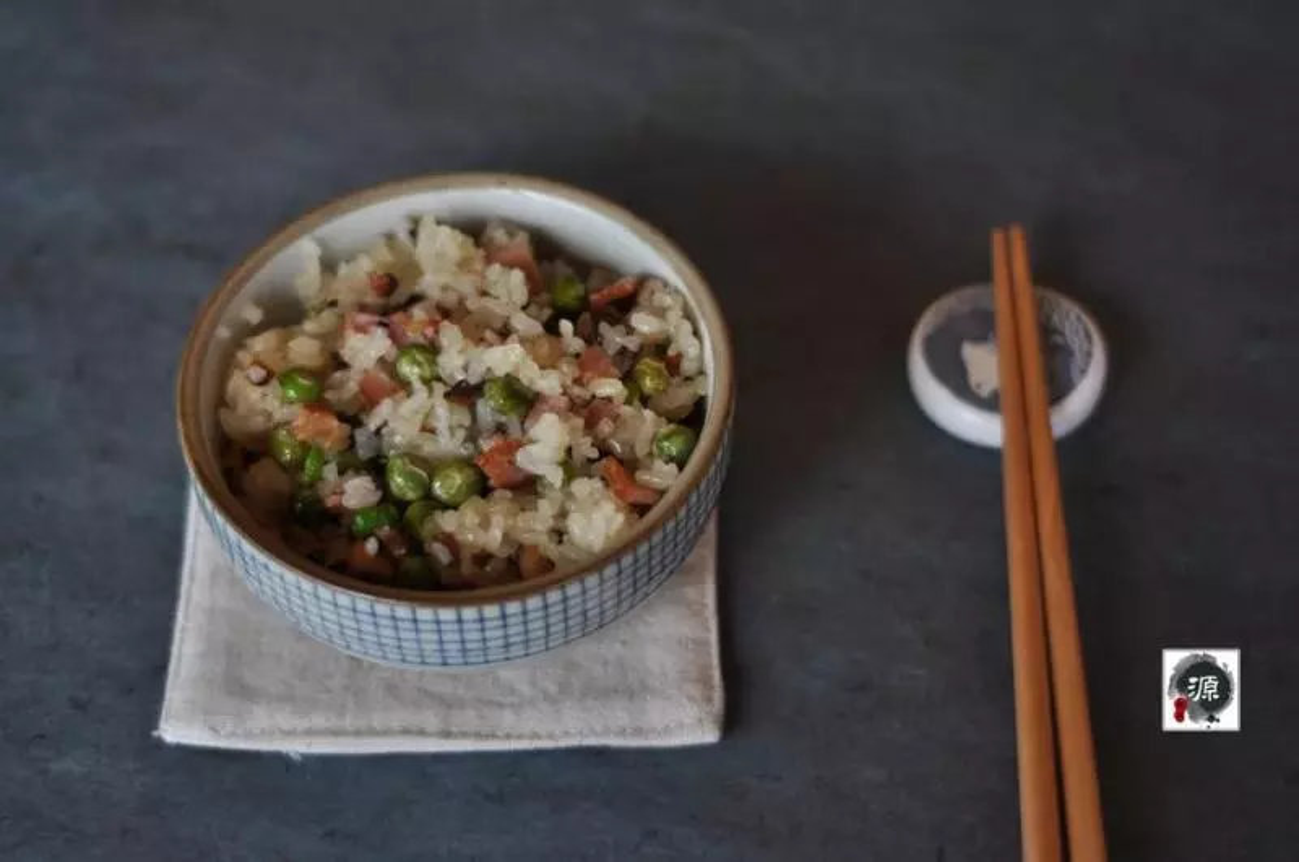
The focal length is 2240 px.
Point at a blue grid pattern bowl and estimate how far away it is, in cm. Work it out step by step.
Position in the image: (479, 607)
Opposite edges: (328, 642), (606, 203)
Apparent size = √((606 - 328)² + (642 - 203)²) = 520 px
Physical size ≈ 10.8 cm
Depth = focal length · physical size / apparent size = 2240 · 10.8 / 520 = 46.5 cm
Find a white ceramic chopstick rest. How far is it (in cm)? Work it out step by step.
Position in the image: (975, 364)
Opposite edges: (906, 366), (1108, 362)
Apparent size = √((1108 - 906)² + (366 - 362)²) = 202 px
Physical size ≈ 4.8 cm
Depth = focal length · physical size / apparent size = 2240 · 4.8 / 202 = 53.2 cm
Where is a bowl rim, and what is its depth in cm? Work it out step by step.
Position in the image: (390, 192)
Opposite edges: (176, 411), (731, 362)
Apparent size = √((731 - 176)² + (411 - 362)²) = 557 px
Physical size ≈ 11.8 cm
Depth = focal length · physical size / apparent size = 2240 · 11.8 / 557 = 47.5 cm
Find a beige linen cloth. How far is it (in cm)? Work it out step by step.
Position in the image: (435, 706)
Opposite edges: (168, 672), (718, 682)
Apparent size = √((718 - 168)² + (682 - 672)²) = 550 px
Physical size ≈ 11.9 cm
Depth = focal length · physical size / apparent size = 2240 · 11.9 / 550 = 48.5 cm
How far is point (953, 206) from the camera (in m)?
0.583
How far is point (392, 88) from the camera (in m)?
0.614
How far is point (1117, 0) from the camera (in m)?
0.639
